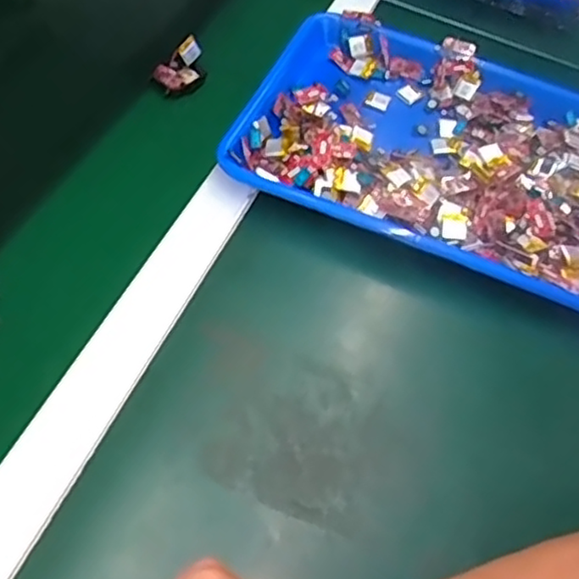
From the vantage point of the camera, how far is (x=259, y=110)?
56.1 cm

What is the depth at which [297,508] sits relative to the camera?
39.4cm

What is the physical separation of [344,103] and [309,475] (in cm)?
33.2

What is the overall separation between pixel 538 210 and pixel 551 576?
0.28 m

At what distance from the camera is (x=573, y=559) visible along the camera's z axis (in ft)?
1.15

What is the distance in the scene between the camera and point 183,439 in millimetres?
403

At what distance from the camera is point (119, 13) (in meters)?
1.88

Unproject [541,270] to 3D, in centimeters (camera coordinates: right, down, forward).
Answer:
(18.2, -1.4, 48.7)

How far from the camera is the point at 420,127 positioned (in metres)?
0.58

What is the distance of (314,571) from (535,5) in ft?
2.07

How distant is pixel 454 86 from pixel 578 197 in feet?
0.51

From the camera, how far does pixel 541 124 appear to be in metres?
0.63

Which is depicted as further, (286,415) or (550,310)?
(550,310)

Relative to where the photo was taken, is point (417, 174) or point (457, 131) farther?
point (457, 131)

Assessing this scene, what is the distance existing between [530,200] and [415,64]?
0.19m

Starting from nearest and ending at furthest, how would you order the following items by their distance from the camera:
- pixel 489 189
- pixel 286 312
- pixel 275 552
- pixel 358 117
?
1. pixel 275 552
2. pixel 286 312
3. pixel 489 189
4. pixel 358 117

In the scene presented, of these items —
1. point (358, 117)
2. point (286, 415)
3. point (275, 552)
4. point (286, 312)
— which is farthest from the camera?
point (358, 117)

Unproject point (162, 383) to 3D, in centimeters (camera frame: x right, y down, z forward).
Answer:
(-7.8, 5.8, 42.3)

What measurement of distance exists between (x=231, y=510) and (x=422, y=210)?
0.816 ft

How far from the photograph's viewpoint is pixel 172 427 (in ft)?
1.33

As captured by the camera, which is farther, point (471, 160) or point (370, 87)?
point (370, 87)

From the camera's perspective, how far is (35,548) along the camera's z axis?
0.37 meters

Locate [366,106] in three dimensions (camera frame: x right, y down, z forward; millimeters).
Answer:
(69, -163, 596)
